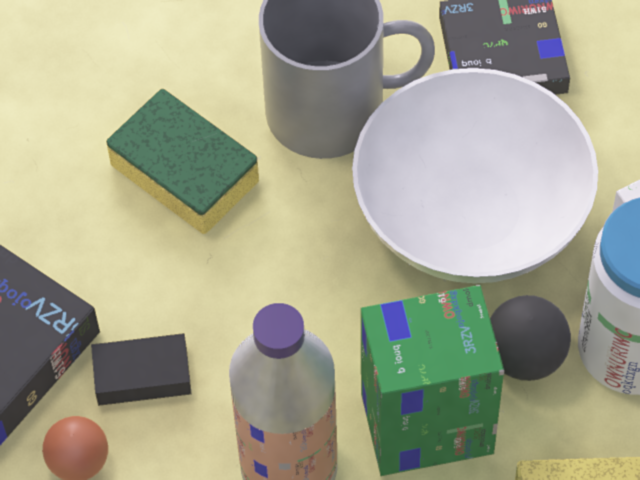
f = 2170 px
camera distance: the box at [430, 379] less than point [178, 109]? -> yes
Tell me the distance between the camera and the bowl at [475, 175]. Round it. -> 1.5m
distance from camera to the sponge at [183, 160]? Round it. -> 1.5m
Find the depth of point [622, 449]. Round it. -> 1.4m
